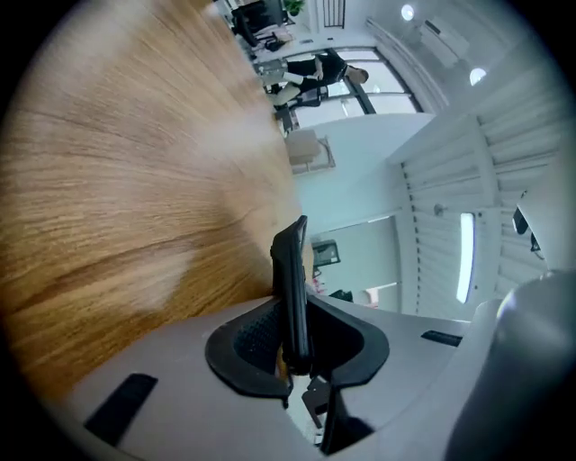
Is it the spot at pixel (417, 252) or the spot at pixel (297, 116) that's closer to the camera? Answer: spot at pixel (417, 252)
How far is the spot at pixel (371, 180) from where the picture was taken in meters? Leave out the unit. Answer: 2.6
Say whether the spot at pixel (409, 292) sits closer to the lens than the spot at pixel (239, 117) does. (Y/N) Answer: N
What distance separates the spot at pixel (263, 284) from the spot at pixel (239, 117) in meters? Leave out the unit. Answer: 0.3
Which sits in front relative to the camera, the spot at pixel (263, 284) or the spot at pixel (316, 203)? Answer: spot at pixel (263, 284)
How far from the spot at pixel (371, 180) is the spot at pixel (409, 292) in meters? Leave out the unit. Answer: 2.9
